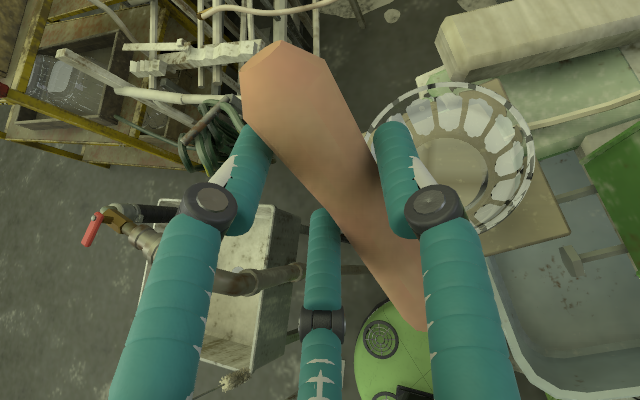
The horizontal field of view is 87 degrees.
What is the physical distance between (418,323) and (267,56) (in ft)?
0.467

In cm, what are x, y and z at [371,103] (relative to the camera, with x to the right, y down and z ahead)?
(26.4, -49.5, 173.4)

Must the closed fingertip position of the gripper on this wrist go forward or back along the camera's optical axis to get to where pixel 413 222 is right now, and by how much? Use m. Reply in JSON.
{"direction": "back", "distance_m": 0.047}

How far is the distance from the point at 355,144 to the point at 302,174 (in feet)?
0.067

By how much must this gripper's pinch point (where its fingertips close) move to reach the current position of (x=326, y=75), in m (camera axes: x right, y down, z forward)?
(0.000, -0.031, -0.030)

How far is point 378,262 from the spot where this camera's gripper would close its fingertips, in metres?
0.042

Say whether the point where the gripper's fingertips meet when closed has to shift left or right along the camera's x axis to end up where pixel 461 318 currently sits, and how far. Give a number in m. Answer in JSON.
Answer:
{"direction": "right", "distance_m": 0.024}

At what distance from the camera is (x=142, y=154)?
2045mm

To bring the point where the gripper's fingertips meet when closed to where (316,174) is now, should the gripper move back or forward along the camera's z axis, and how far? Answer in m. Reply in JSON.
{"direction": "back", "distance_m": 0.017}

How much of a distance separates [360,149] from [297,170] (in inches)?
0.89

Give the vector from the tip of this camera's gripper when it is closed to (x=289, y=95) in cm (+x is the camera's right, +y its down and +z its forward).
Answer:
(-1.0, -2.3, -3.5)

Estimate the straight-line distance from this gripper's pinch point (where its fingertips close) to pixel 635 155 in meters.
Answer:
0.435

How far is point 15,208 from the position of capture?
2835 millimetres

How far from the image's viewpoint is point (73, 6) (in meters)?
1.986

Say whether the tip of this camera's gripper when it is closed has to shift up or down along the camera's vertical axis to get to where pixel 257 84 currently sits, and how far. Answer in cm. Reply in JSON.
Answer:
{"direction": "up", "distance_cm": 2.7}

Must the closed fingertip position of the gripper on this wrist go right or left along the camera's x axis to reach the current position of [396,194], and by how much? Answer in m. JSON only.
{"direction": "right", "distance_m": 0.020}

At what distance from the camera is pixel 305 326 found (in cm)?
11.9

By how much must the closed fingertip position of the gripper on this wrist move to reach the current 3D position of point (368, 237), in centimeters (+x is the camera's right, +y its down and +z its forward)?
(1.7, 2.1, 0.2)

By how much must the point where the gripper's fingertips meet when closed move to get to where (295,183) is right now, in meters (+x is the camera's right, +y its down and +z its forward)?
(-0.134, -0.083, 1.691)

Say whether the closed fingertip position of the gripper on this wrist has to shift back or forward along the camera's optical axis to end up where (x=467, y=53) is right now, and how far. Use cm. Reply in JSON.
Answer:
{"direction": "forward", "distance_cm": 30.1}
